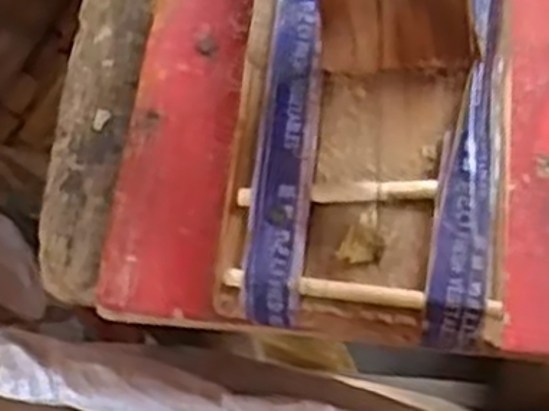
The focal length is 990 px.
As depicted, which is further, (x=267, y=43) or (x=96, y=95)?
(x=96, y=95)

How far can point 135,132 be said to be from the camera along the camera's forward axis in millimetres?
339

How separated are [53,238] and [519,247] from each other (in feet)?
0.512

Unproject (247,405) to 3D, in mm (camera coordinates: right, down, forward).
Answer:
(-10, 76, 377)

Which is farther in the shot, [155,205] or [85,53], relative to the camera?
[85,53]

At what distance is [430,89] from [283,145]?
0.171ft

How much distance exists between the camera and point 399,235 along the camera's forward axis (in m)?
0.300

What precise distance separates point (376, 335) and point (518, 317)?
4.5 centimetres

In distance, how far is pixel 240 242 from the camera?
0.302m

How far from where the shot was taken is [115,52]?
1.194 feet

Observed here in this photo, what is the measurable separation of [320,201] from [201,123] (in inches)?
2.39

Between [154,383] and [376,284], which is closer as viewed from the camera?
[376,284]

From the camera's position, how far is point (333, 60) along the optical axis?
0.310 m

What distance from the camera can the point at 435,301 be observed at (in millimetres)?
286

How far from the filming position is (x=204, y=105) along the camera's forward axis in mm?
341

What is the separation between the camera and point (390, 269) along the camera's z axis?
0.971ft

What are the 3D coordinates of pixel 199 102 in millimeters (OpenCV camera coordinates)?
(-25, -35, 341)

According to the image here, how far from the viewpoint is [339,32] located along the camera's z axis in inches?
11.82

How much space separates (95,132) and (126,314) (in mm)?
72

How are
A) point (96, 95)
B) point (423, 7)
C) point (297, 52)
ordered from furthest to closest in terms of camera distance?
1. point (96, 95)
2. point (297, 52)
3. point (423, 7)

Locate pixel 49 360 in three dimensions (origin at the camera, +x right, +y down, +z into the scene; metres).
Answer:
(-0.085, 0.058, 0.380)

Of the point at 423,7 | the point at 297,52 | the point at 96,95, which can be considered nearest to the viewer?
the point at 423,7

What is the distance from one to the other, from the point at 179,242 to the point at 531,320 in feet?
0.379
